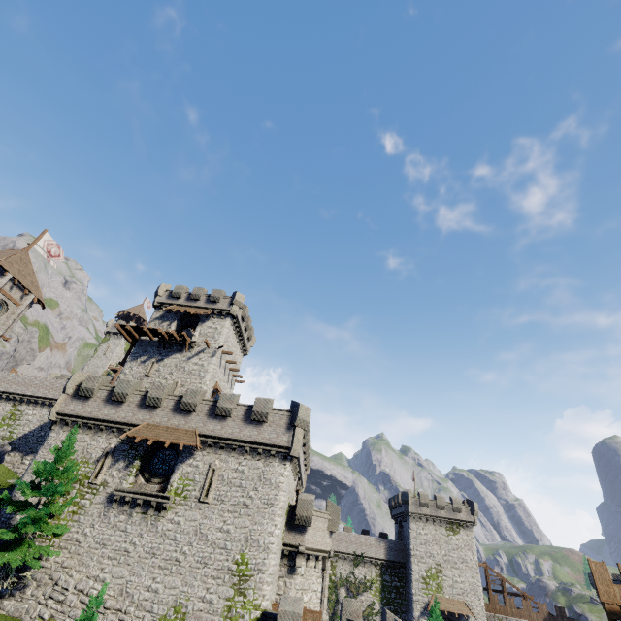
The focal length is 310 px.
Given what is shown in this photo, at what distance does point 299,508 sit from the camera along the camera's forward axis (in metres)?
24.9

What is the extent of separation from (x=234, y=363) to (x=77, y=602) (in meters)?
23.1

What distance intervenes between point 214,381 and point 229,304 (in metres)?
9.69

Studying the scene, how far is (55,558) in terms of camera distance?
20031mm

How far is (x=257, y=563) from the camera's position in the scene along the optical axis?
20109 mm

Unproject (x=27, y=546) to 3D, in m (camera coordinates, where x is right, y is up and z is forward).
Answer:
(-16.01, -13.38, 17.58)

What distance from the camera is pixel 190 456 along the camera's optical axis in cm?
2395

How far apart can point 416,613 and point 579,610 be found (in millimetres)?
61402

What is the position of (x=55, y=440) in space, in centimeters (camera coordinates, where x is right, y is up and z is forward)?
(-2025, -1030, 2469)

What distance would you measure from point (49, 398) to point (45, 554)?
28196 millimetres

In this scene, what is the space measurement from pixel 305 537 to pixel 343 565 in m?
31.5

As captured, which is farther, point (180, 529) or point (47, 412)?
point (47, 412)

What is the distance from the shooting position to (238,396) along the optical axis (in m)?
26.5

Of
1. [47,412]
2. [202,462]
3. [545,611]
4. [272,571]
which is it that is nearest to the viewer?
[272,571]

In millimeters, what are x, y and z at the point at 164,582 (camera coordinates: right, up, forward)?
(-9186, -17120, 19531)

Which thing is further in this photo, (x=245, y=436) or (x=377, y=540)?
(x=377, y=540)

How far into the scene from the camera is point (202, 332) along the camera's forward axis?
37.2 meters

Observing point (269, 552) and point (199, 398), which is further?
point (199, 398)

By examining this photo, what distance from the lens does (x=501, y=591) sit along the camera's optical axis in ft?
152

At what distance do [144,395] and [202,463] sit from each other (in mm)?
7872

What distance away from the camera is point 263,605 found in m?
19.0

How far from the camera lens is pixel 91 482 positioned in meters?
22.8

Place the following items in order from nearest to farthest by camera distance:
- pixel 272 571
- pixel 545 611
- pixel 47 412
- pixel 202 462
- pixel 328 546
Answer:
pixel 272 571
pixel 202 462
pixel 328 546
pixel 47 412
pixel 545 611
